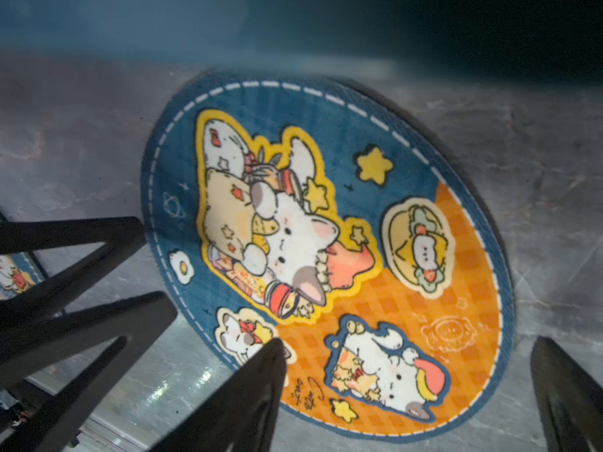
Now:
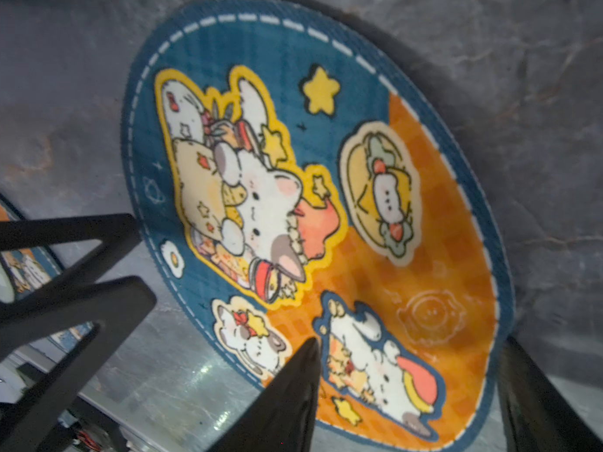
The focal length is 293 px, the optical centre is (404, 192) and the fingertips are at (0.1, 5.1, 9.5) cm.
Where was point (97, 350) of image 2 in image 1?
[122, 362]
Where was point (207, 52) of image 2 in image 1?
[264, 107]
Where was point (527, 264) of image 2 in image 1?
[519, 316]
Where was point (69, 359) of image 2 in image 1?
[93, 374]
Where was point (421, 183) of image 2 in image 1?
[456, 246]
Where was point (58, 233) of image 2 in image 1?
[62, 238]
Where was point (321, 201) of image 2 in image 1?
[358, 246]
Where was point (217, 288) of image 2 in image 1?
[226, 298]
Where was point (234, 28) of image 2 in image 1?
[297, 97]
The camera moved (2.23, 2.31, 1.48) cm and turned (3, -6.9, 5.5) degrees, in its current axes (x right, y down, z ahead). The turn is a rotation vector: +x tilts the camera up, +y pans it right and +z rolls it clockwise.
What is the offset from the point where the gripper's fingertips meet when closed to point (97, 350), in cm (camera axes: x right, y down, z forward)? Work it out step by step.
Match in image 1: (122, 362)
Lens distortion: small
Corrected for the turn = (122, 362) rotated by (-3, 6.9, -5.5) degrees = (192, 388)
Shift in x = 192 - 97 = 95 px
Pixels from centre = 192 - 404 = -212 px
Depth = (focal length * move right - pixels from centre * move ahead) / shift = (293 * 2.23 - (-212) * 1.48) / 95 = (653.39 - (-313.76)) / 95 = 967.15 / 95 = 10.2 cm
Right of the camera ~ -10.7 cm
Down from the camera ~ 5.1 cm
Offset = (right, down, depth) - fingertips = (-10.7, 5.1, 10.2) - (0.1, 5.1, 9.5) = (-10.8, 0.0, 0.7) cm
Would closing now pinch that exact spot? no
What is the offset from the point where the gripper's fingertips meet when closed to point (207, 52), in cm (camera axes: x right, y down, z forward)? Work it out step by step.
Match in image 1: (264, 107)
Lens distortion: small
Corrected for the turn = (264, 107) rotated by (-3, 6.9, -5.5) degrees = (300, 138)
Shift in x = 300 - 207 = 93 px
Pixels from centre = 300 - 404 = -104 px
Depth = (focal length * move right - pixels from centre * move ahead) / shift = (293 * 2.23 - (-104) * 1.48) / 93 = (653.39 - (-153.92)) / 93 = 807.31 / 93 = 8.7 cm
Right of the camera ~ -5.9 cm
Down from the camera ~ -3.9 cm
Offset = (right, down, depth) - fingertips = (-5.9, -3.9, 8.7) - (0.1, 5.1, 9.5) = (-6.0, -9.0, -0.8) cm
Would closing now pinch that exact spot? no
